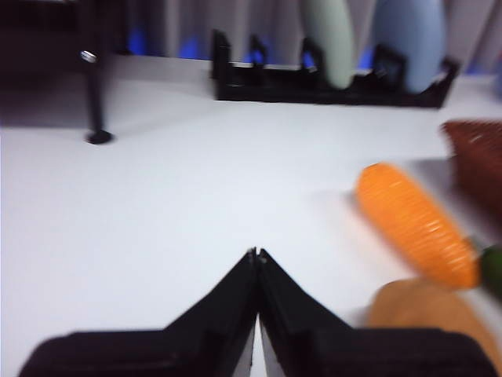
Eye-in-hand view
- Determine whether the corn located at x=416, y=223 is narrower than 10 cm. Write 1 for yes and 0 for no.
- 1
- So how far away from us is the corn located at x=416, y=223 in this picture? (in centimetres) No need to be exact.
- 28 cm
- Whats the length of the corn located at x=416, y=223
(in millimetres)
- 130 mm
